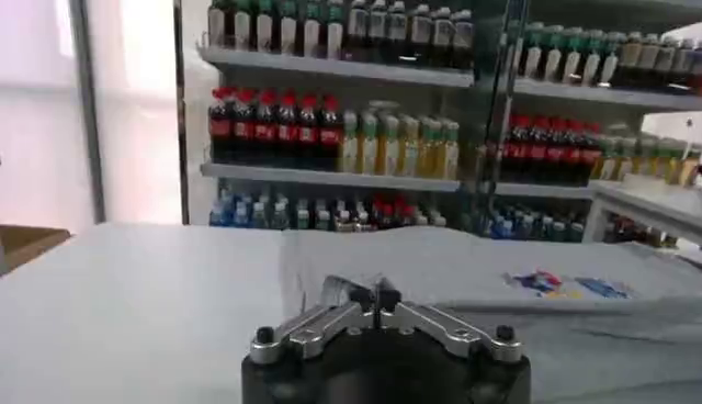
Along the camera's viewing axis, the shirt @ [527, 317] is 34 cm out.
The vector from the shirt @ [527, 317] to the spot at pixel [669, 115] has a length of 181 cm.
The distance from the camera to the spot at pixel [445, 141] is 127 cm.
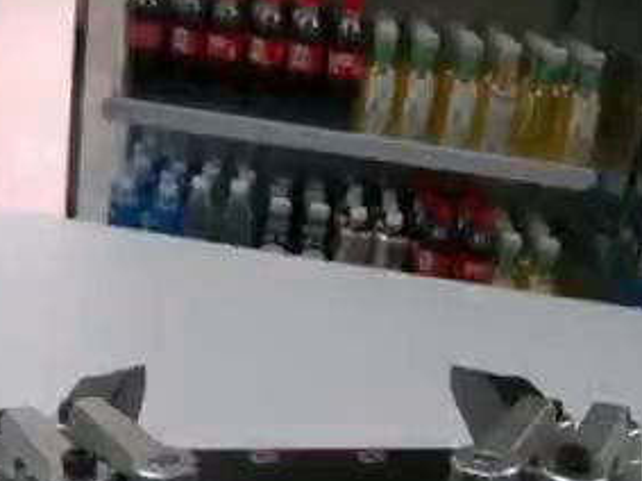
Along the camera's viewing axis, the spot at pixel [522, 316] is 59 cm out.
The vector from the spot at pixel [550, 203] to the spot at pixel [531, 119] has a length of 25 cm.
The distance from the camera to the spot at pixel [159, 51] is 131 cm.
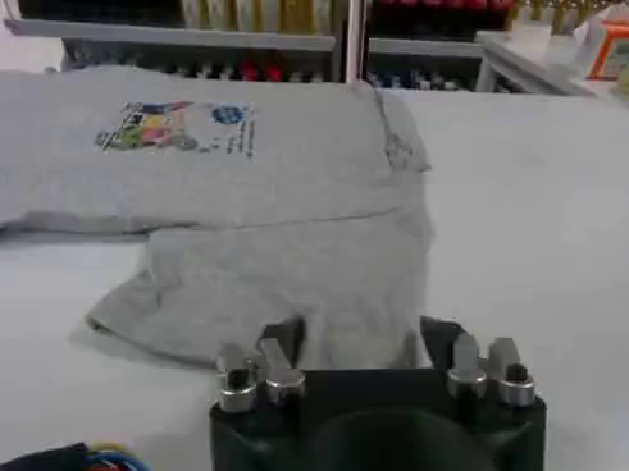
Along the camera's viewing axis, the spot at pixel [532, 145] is 45 cm out.
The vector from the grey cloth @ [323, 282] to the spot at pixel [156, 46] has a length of 139 cm.
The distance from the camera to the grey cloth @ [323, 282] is 26 cm.
